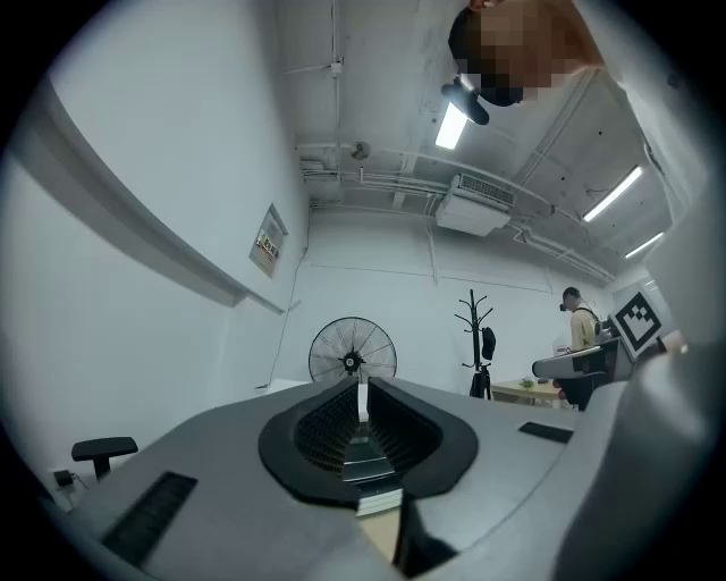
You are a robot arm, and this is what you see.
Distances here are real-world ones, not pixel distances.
Measured point to point, the point at (462, 204) and the point at (342, 251) are 5.7 feet apart.
The point at (305, 302) is at a depth of 6.5 feet.
In the real scene, the point at (429, 191) and the point at (208, 328) are separated by 9.4 feet, point to point.
The camera depth at the point at (208, 328) is 3.0 feet.
From the point at (305, 302) to the point at (386, 400) it is 6.6 feet.
